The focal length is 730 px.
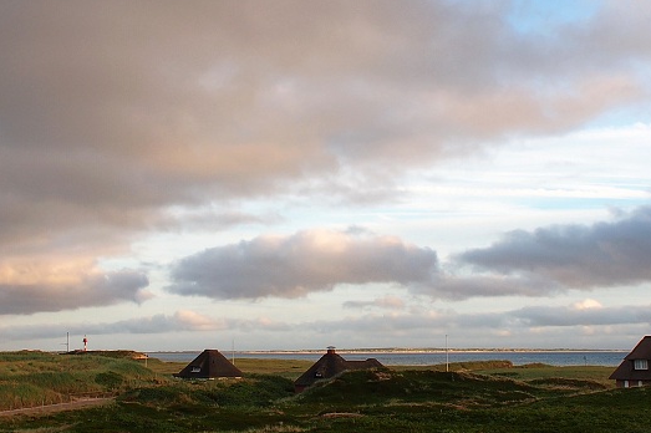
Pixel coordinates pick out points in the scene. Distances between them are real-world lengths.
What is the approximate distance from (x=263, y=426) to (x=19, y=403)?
82.2 ft

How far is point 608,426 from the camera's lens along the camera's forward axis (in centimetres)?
2872

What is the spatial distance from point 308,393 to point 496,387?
19279mm

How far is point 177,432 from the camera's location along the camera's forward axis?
43466mm

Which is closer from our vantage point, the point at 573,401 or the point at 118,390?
the point at 573,401

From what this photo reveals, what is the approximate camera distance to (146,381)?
77.5 meters

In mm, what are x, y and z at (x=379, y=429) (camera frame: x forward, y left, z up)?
(26183, -1947, -7803)

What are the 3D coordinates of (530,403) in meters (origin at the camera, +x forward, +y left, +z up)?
(47.53, -13.50, -12.37)

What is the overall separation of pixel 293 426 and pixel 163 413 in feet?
67.9

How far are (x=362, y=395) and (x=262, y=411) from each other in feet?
45.3

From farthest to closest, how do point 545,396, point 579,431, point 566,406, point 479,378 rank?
1. point 479,378
2. point 545,396
3. point 566,406
4. point 579,431

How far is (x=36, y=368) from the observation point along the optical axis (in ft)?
253

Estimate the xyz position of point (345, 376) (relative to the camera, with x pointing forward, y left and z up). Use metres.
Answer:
(74.64, -2.05, -16.62)

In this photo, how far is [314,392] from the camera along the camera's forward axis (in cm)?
7212

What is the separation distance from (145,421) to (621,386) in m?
47.7

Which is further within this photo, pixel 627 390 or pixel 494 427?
pixel 627 390

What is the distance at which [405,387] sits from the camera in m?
69.5

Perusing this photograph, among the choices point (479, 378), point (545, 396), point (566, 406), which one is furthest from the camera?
point (479, 378)

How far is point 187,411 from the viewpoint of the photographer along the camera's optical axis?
192 feet

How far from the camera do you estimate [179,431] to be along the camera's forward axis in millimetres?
43963

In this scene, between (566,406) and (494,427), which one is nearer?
(494,427)

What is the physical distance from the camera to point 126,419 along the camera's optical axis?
49.3 m

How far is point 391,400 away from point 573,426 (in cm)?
3694
